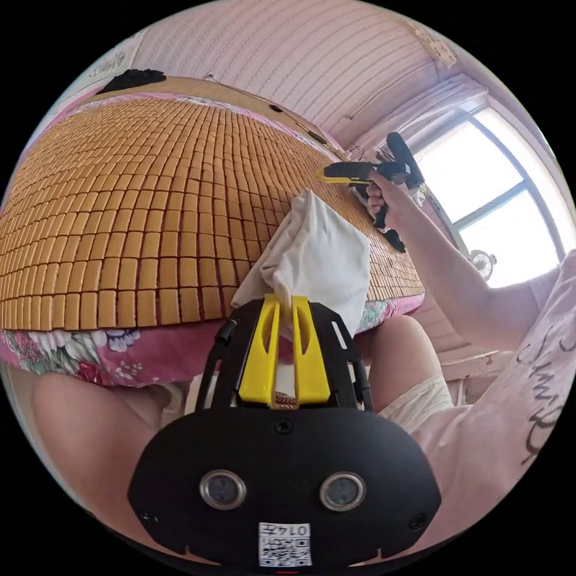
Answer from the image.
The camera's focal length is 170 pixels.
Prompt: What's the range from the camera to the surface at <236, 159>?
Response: Close to 0.335 metres.

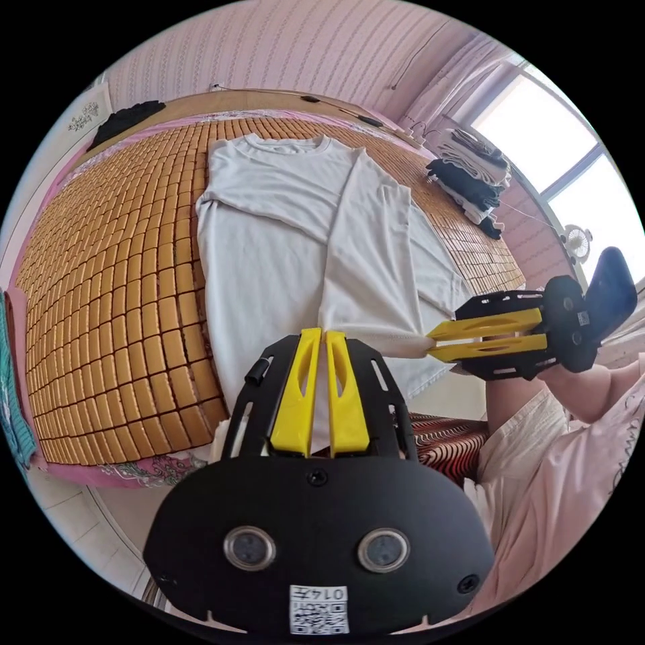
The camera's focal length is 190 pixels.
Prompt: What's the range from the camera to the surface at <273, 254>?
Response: Close to 0.245 metres.

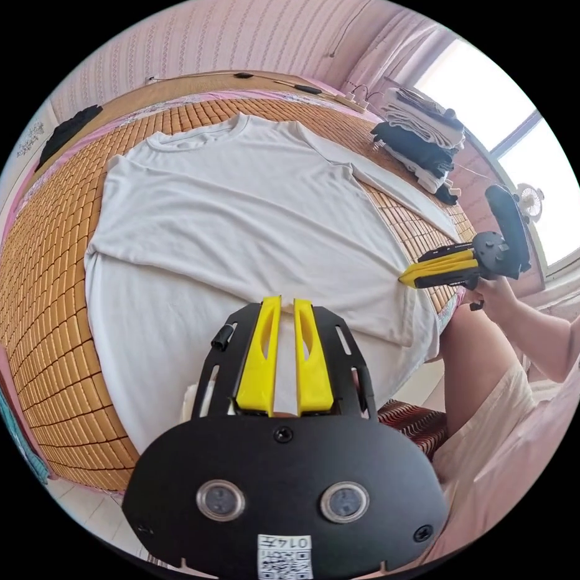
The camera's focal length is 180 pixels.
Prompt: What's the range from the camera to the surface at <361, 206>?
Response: Close to 0.309 metres.

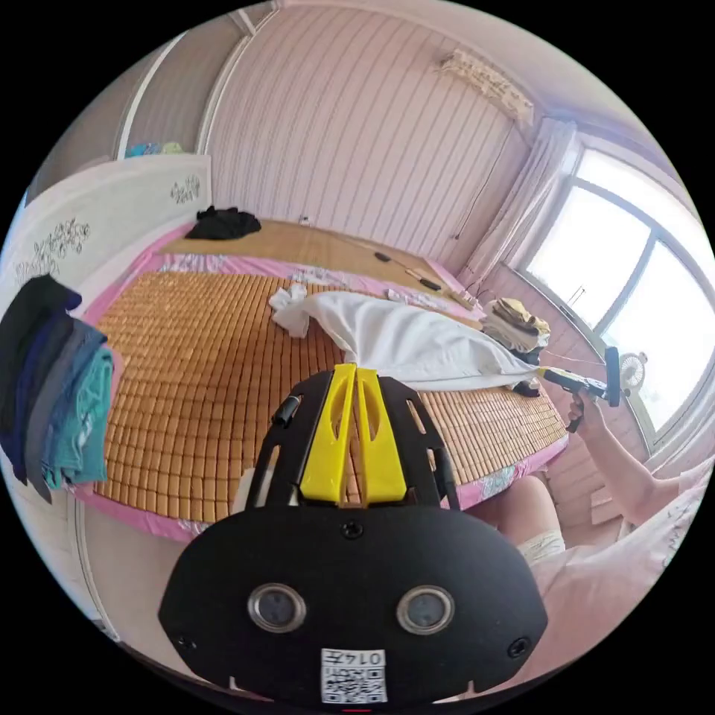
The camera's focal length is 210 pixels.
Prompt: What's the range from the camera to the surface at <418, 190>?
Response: Close to 1.551 metres.

